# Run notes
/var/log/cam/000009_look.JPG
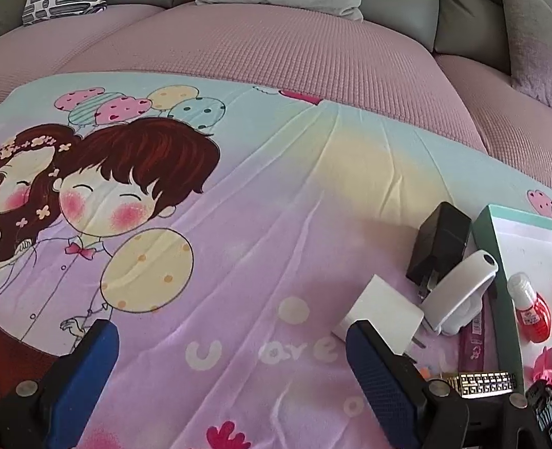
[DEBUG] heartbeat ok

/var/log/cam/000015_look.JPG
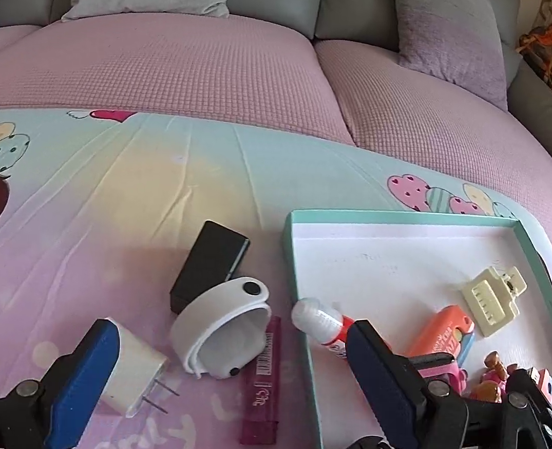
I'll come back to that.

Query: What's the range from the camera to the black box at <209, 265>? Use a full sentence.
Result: The photo places the black box at <209, 265> at a depth of 171 mm.
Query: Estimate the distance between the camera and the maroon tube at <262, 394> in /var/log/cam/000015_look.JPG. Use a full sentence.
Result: The maroon tube at <262, 394> in /var/log/cam/000015_look.JPG sits 158 mm from the camera.
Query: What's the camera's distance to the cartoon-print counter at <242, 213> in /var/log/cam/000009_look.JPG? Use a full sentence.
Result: The camera sees the cartoon-print counter at <242, 213> in /var/log/cam/000009_look.JPG at a depth of 228 mm.
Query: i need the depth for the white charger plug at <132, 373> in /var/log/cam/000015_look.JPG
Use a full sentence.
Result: The depth at the white charger plug at <132, 373> in /var/log/cam/000015_look.JPG is 136 mm.
